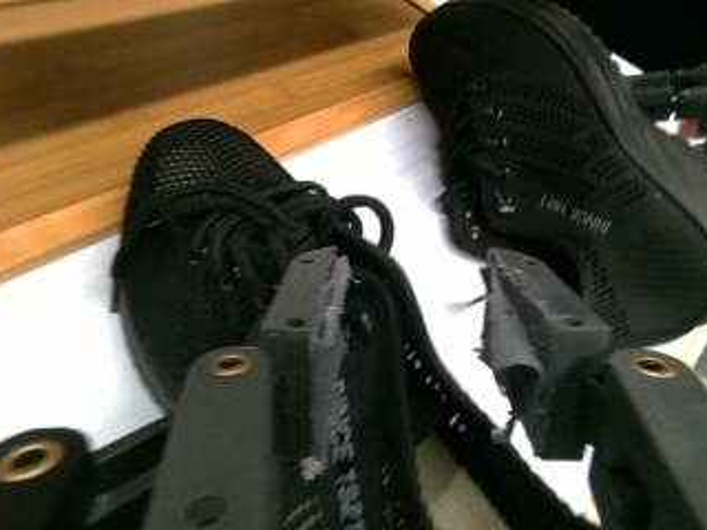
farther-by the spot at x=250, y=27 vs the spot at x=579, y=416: 306 mm
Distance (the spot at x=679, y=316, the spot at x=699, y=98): 182 mm
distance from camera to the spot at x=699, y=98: 323 mm
